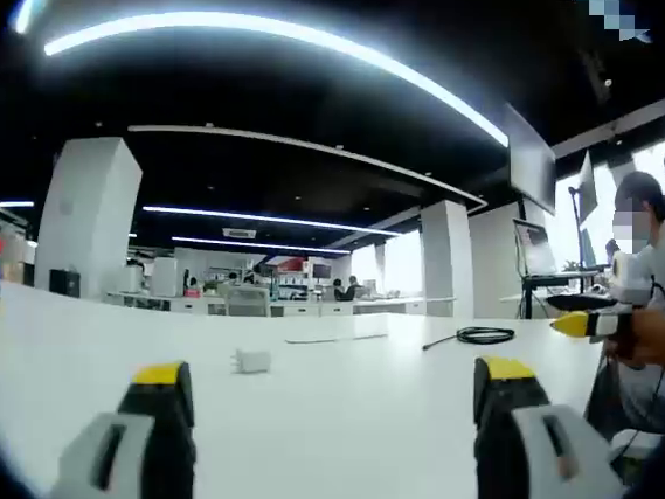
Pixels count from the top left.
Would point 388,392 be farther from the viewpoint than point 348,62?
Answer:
no
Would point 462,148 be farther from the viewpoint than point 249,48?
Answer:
yes
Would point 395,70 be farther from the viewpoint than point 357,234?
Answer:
no
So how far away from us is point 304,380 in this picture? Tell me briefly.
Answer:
About 1 foot from the camera.
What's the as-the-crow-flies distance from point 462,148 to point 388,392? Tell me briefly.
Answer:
12 feet
